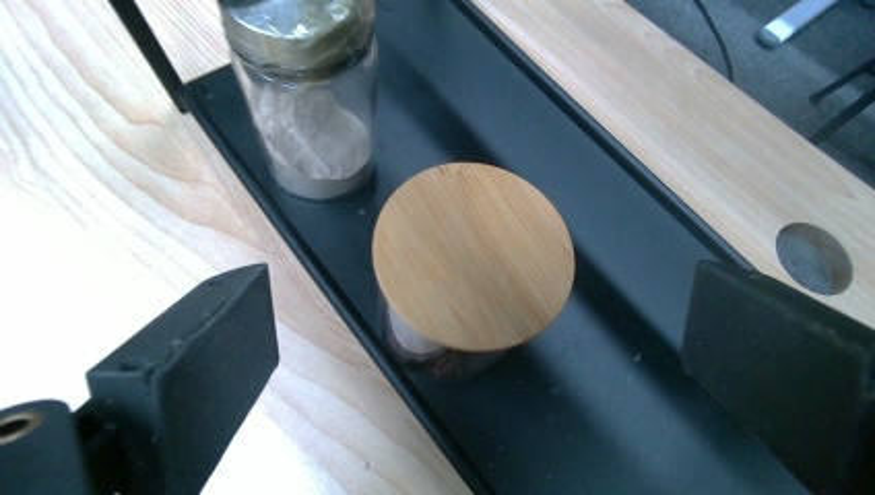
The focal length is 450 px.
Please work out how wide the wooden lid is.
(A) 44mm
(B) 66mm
(B) 66mm
